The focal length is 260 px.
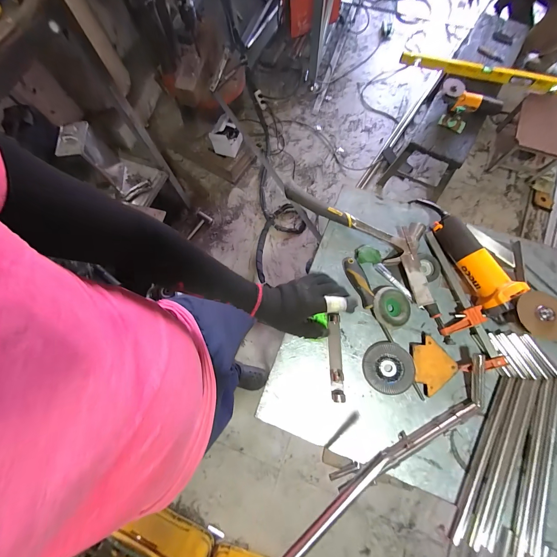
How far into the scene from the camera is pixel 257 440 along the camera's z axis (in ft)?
4.241

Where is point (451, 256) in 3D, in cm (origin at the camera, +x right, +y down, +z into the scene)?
(37.3, -4.7, 56.4)

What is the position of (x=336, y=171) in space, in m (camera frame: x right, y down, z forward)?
(0.378, -0.696, 1.710)

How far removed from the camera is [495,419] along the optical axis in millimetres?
493

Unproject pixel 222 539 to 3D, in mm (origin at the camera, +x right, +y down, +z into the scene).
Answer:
(-252, 1171, 1177)

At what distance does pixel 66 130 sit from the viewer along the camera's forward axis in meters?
1.021

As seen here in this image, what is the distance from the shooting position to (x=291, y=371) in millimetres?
530

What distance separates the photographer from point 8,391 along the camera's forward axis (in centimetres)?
16.9

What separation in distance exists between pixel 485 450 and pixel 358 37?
276.3 cm

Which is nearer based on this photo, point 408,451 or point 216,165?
point 408,451

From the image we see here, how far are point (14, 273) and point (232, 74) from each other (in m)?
1.425

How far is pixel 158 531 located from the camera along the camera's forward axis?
3.510 feet

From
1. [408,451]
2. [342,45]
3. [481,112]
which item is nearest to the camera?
[408,451]

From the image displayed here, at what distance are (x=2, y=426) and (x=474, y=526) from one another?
0.658 meters

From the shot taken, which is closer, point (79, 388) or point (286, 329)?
point (79, 388)

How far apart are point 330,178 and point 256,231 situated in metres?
0.608

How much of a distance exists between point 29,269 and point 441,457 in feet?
2.140

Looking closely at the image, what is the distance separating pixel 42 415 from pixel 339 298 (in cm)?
41.8

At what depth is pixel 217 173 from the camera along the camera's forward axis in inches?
65.80

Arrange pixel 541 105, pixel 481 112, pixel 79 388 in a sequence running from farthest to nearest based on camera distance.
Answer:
pixel 541 105 > pixel 481 112 > pixel 79 388

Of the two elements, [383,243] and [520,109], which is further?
[520,109]

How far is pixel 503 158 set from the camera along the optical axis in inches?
60.98

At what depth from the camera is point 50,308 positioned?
201 mm
